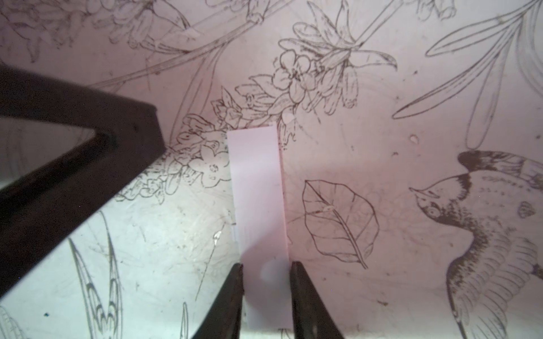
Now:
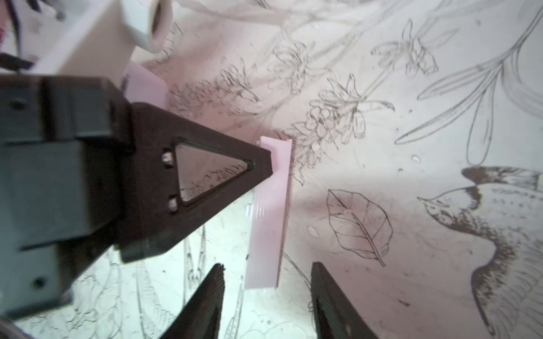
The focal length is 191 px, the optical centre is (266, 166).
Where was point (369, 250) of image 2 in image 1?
[351, 253]
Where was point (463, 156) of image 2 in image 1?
[463, 137]
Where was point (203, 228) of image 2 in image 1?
[109, 245]
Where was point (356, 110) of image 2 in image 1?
[348, 64]
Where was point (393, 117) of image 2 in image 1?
[394, 79]
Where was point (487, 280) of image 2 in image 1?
[460, 269]
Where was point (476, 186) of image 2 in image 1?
[468, 173]
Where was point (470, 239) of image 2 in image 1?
[453, 231]
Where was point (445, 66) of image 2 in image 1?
[463, 10]
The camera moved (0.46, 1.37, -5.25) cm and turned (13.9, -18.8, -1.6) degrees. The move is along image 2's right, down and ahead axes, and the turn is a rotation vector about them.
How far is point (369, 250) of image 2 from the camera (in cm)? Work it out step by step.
In image 1: (351, 253)
Lens distortion: small, but non-square pixels can throw off triangulation
Depth ≈ 11.7 cm
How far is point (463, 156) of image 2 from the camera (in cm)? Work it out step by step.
In image 1: (463, 137)
Lens distortion: small
Without the rotation = (463, 137) rotated by (-13.9, 18.8, 1.6) degrees = (667, 191)
Disparity in x = 667 - 463 = 204 px
Pixels from centre = 667 - 266 = 401 px
Depth = (focal length × move right - pixels from centre × move ahead) / disparity = (191 × 0.46 - 401 × (-5.25)) / 204 = (87.86 - (-2105.25)) / 204 = 2193.11 / 204 = 10.8 cm
